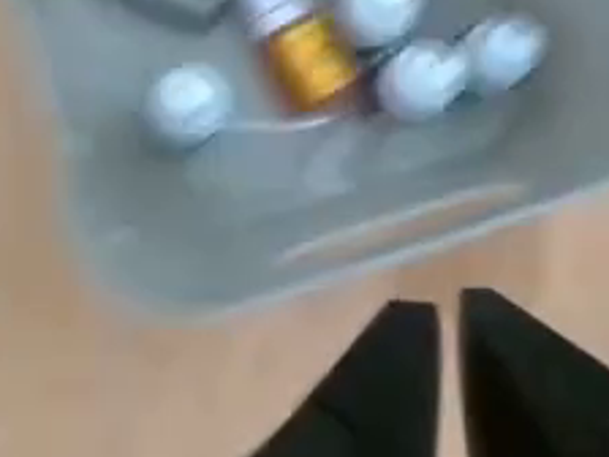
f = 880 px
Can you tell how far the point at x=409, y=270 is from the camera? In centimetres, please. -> 25.7 cm.
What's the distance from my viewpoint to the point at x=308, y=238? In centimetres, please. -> 24.6 cm.
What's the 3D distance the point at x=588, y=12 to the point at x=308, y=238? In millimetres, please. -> 95 mm.
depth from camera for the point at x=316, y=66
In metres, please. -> 0.234 m.
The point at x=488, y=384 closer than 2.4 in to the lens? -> No.
